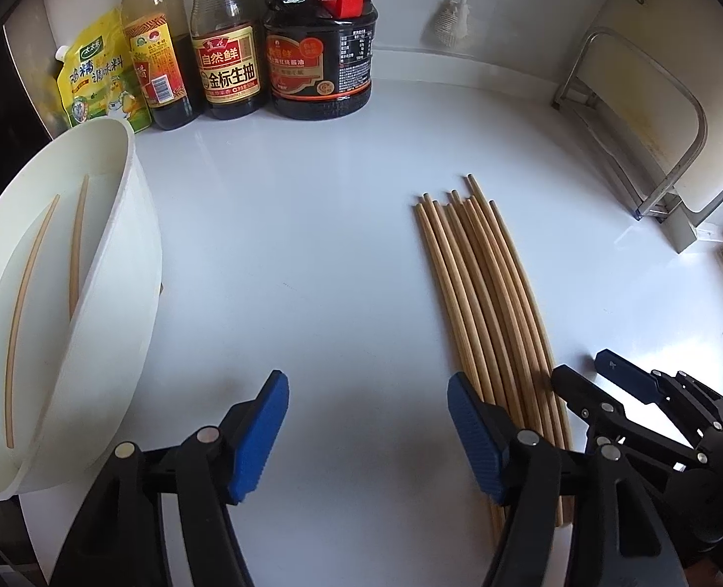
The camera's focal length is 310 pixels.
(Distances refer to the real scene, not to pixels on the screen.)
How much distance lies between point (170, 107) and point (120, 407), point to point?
About 280 mm.

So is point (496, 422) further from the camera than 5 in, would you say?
No.

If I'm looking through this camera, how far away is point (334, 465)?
It's roughly 136 mm from the lens.

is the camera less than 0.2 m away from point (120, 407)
Yes.

